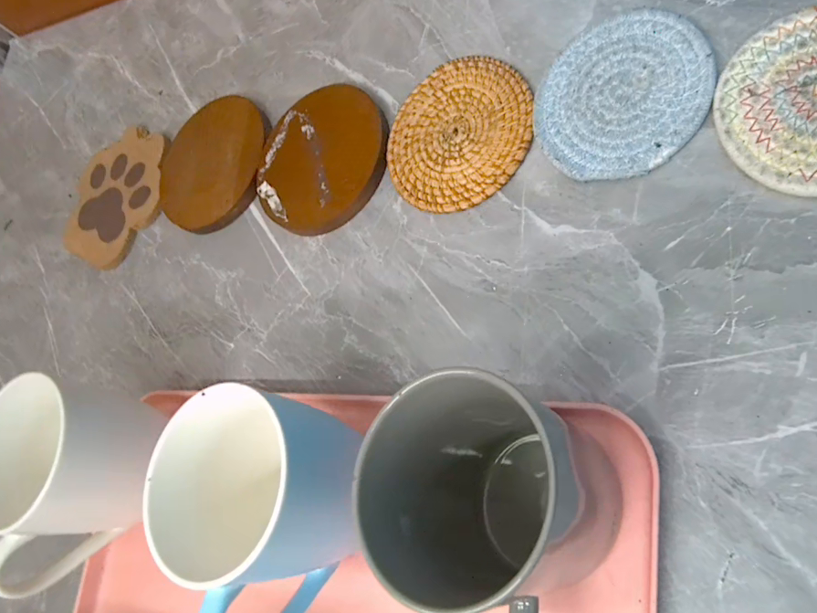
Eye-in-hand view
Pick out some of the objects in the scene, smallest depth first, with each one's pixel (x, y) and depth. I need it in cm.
1. round woven coaster: [634, 88]; 36.0 cm
2. round woven coaster: [466, 129]; 40.3 cm
3. round wooden coaster: [323, 161]; 43.7 cm
4. round wooden coaster: [210, 169]; 48.5 cm
5. paw print coaster: [120, 187]; 53.6 cm

